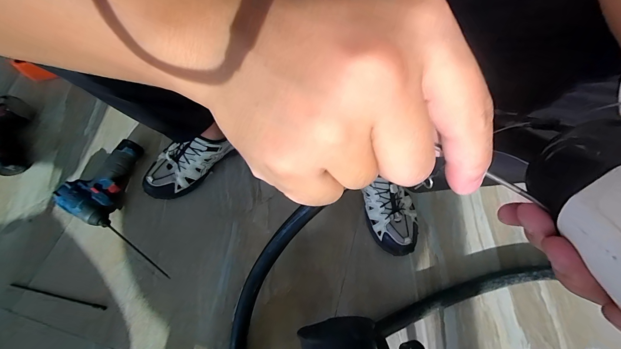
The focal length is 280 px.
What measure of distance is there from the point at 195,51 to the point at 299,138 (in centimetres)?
5.6

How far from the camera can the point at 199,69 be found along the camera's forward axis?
109mm

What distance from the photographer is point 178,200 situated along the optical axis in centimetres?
64.7

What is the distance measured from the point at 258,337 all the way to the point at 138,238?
1.082ft

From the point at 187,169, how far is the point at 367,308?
472 millimetres

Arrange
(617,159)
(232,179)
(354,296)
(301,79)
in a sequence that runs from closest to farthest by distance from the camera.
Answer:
(301,79) < (617,159) < (354,296) < (232,179)

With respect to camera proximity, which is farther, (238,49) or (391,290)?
(391,290)

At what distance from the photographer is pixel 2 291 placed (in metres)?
0.550

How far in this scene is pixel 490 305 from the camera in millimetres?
582

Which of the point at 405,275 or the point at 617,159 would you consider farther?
the point at 405,275

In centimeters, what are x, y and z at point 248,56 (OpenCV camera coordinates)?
(-2.2, -4.1, 9.7)

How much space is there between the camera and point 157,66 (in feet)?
0.368

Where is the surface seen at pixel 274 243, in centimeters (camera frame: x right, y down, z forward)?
(-6.6, 12.5, 50.4)

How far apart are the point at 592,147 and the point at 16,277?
883 mm

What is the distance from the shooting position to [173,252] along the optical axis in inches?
23.53

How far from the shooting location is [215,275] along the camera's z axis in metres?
0.580

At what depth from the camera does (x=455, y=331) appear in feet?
1.847

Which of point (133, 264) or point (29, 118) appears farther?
point (29, 118)

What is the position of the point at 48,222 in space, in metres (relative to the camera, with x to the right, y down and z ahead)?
(-0.580, 0.106, 0.616)

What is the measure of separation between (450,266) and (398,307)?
151mm

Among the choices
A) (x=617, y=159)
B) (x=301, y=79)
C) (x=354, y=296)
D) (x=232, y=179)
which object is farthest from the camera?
(x=232, y=179)

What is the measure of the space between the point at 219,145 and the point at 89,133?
388 millimetres

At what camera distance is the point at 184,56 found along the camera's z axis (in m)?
0.107
